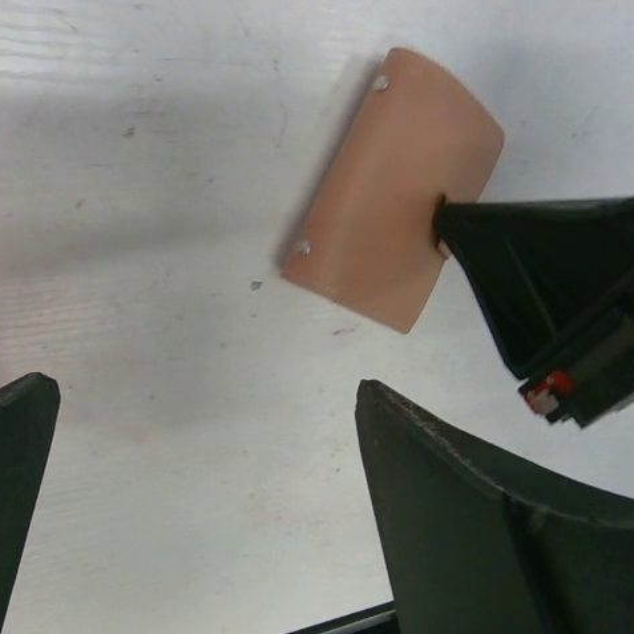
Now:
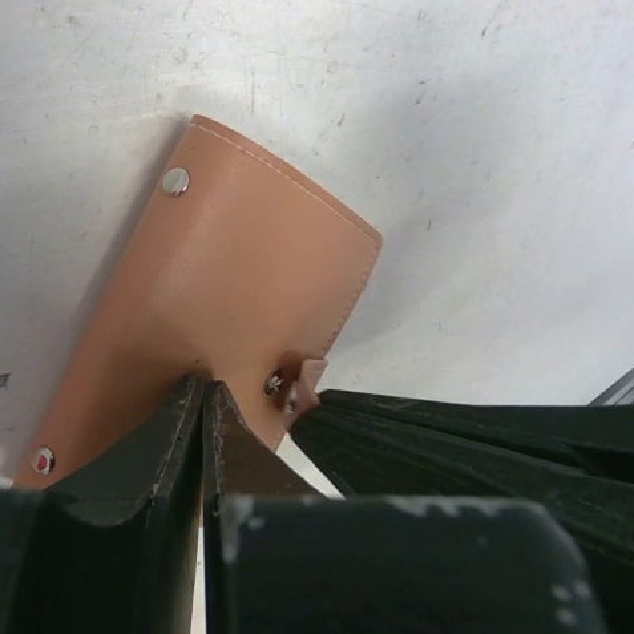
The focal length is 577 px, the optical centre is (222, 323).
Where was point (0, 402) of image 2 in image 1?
[253, 297]
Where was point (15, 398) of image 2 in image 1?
[260, 298]
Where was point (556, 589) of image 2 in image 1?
on the gripper
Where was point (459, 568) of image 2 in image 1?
on the gripper
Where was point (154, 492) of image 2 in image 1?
on the gripper
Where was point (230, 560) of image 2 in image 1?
on the gripper
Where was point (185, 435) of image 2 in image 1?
on the gripper
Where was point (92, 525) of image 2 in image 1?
on the gripper
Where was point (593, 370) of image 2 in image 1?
out of view
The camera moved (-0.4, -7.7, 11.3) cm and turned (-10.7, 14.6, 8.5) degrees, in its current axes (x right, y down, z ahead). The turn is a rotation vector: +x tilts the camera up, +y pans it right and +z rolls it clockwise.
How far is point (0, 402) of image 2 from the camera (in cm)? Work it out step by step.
Match in image 1: (253, 297)
Lens distortion: small
Without the rotation = (253, 297) rotated by (10.7, -14.6, -8.5) degrees = (90, 192)
Disparity in y = 192 − 402 = -210 px
Pixels from centre = 192 − 323 = -131 px
Depth = (focal length × move down − pixels from centre × move ahead) ÷ disparity = (577 × (-7.7) − (-131) × 11.3) ÷ (-210) = (-4442.9 − (-1480.3)) ÷ (-210) = -2962.6 ÷ (-210) = 14.1 cm
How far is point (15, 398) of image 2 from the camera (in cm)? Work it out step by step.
Match in image 1: (260, 298)
Lens distortion: small
Without the rotation = (260, 298) rotated by (10.7, -14.6, -8.5) degrees = (98, 192)
Disparity in y = 192 − 398 = -206 px
Pixels from centre = 192 − 323 = -131 px
Depth = (focal length × move down − pixels from centre × move ahead) ÷ disparity = (577 × (-7.7) − (-131) × 11.3) ÷ (-206) = (-4442.9 − (-1480.3)) ÷ (-206) = -2962.6 ÷ (-206) = 14.4 cm
